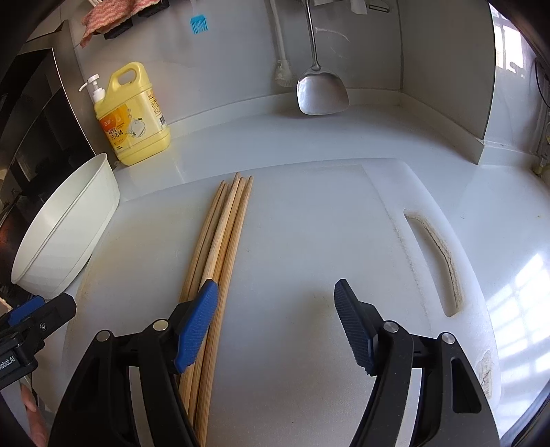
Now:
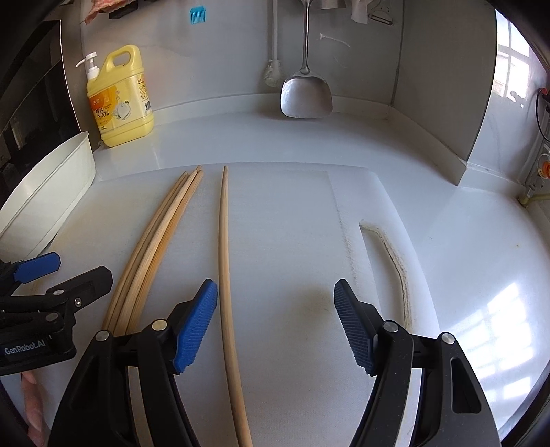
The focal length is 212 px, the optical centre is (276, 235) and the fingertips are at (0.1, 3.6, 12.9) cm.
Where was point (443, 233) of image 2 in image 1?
[473, 212]
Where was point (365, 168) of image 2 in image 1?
[394, 157]
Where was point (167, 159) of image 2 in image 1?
[190, 171]
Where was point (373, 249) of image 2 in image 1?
[419, 235]
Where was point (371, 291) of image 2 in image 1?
[425, 274]
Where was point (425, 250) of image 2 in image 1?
[461, 231]
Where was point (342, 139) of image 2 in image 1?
[365, 131]
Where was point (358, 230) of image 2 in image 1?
[404, 219]
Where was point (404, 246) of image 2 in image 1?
[444, 229]
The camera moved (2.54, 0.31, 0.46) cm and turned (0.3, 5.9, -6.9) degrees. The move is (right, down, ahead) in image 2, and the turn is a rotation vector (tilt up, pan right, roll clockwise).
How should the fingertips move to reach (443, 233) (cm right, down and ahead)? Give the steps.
Same point in image 1: (473, 212)
Lens distortion: too large to triangulate
Depth by eye ≈ 16.9 cm
Right of the camera ≈ 17.4 cm
Down from the camera ≈ -0.1 cm
Offset = (right, down, depth) - fingertips = (17.4, -0.1, 16.9) - (0.1, 3.6, 12.9) = (17.3, -3.7, 4.0) cm
If I closed now, would that point be between the fingertips? no
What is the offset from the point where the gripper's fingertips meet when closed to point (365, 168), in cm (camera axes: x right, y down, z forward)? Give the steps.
Same point in image 1: (394, 157)
Lens distortion: too large to triangulate
Depth by eye ≈ 23.7 cm
Right of the camera ≈ 11.1 cm
Down from the camera ≈ -8.3 cm
Offset = (right, down, depth) - fingertips = (11.1, -8.3, 23.7) - (0.1, 3.6, 12.9) = (11.0, -11.9, 10.8) cm
If I closed now, would that point be between the fingertips? no
